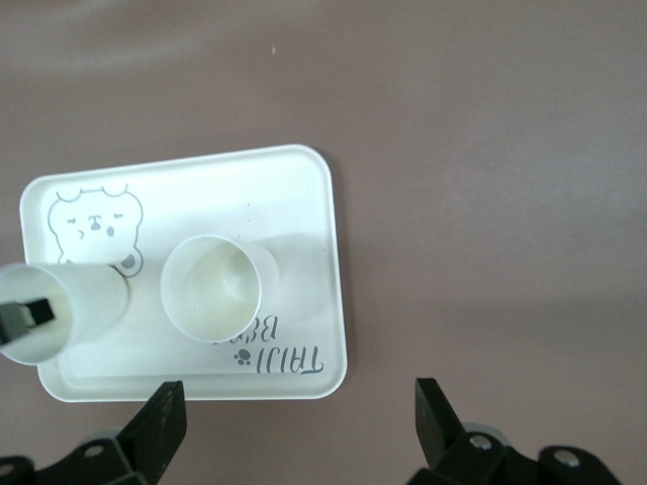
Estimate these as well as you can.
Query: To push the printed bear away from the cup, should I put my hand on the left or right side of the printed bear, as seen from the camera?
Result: right
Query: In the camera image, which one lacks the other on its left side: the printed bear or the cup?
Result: the printed bear
